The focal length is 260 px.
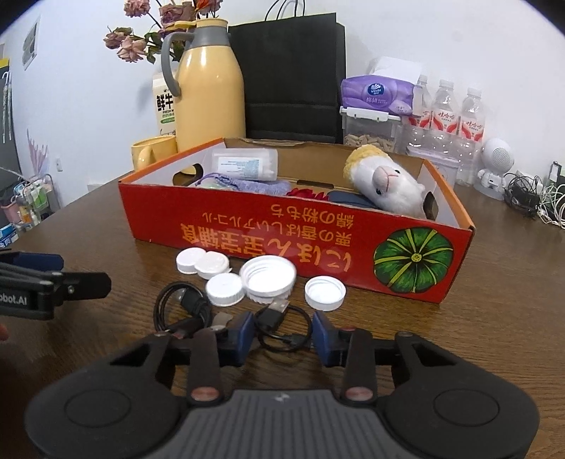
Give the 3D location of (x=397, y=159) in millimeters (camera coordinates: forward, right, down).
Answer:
(332, 163, -136)

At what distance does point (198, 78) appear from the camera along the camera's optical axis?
359 mm

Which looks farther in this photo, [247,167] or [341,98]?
[341,98]

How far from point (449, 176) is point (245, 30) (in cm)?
51.7

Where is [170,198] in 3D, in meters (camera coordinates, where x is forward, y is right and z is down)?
(0.213, -0.100, -0.050)

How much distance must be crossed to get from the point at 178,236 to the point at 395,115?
396 mm

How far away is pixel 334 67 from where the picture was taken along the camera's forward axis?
1.282ft

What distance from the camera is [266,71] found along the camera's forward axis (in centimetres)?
44.8

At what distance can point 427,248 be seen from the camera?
0.162 meters

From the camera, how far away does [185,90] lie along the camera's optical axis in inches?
14.51

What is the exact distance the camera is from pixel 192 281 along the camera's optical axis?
212 millimetres

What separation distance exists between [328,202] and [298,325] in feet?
0.279

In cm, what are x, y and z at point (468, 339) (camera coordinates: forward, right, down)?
(15.4, 13.9, 6.4)

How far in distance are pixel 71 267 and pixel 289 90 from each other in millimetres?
484

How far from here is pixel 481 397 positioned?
44 millimetres

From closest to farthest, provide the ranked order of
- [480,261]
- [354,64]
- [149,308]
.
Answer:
[149,308] → [480,261] → [354,64]

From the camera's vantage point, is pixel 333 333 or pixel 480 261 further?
pixel 480 261

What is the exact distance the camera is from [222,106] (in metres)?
0.402

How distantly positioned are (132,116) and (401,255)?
988 mm

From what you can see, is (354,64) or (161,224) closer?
(161,224)

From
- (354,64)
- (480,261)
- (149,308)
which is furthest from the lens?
(354,64)

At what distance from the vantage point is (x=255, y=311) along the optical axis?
184mm

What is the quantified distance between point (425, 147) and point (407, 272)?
427mm
